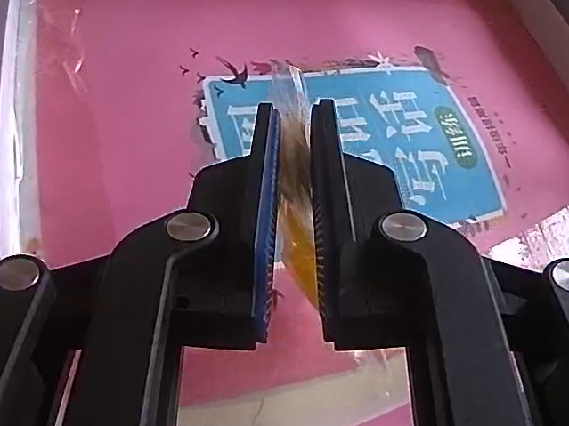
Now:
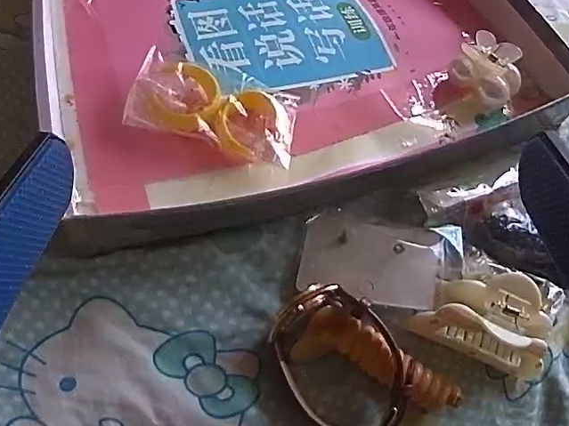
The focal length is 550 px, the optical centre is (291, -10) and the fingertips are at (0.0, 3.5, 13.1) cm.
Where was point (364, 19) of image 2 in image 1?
[469, 134]
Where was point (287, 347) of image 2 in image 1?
out of view
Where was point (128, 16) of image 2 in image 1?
[134, 99]
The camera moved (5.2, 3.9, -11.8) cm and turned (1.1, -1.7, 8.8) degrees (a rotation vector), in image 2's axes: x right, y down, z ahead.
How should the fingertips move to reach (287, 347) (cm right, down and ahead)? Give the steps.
In image 1: out of view, so can't triangulate
Depth ≈ 19.3 cm
Right of the camera ≈ -0.2 cm
Down from the camera ≈ 14.8 cm
From the fingertips = (right, down, depth) − fingertips = (-0.2, 14.8, 19.3) − (0.0, 3.5, 13.1) = (-0.2, 11.3, 6.2) cm
Is that point where the fingertips would close? no
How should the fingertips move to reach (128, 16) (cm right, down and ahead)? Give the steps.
In image 1: (134, 99)
Lens distortion: small
With the camera's turn undone = (134, 99) rotated by (-1.1, 1.7, -8.8) degrees = (170, 131)
Shift in y = 131 − 16 = 115 px
Pixels from centre = 131 − (-10) = 141 px
Depth = (focal length × move down − pixels from centre × move ahead) / shift = (550 × 3.9 − 141 × (-11.8)) / 115 = (2145 − (-1663.8)) / 115 = 3808.8 / 115 = 33.1 cm
Right of the camera ≈ -10.1 cm
Down from the camera ≈ 1.6 cm
From the fingertips = (right, down, depth) − fingertips = (-10.1, 1.6, 33.1) − (0.0, 3.5, 13.1) = (-10.1, -1.9, 20.0) cm
Is that point where the fingertips would close? no
